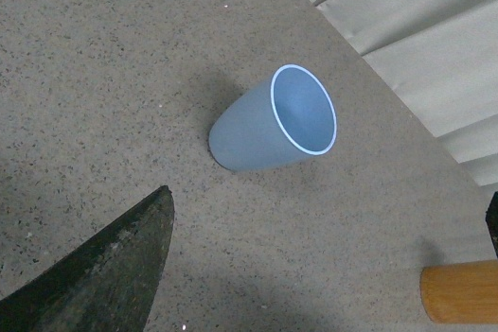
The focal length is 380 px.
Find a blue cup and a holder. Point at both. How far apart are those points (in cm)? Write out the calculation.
Blue cup: at (275, 121), depth: about 28.3 cm
Holder: at (466, 291), depth: about 49.2 cm
Gap in the image plane: about 32.4 cm
Depth gap = 49.2 - 28.3 = 20.9 cm
Straight-line distance = sqrt(gap in the image plane^2 + depth gap^2) = sqrt(32.4^2 + 20.9^2) = 38.6 cm
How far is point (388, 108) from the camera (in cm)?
67.7
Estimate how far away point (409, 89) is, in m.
0.705
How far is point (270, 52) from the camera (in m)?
0.478
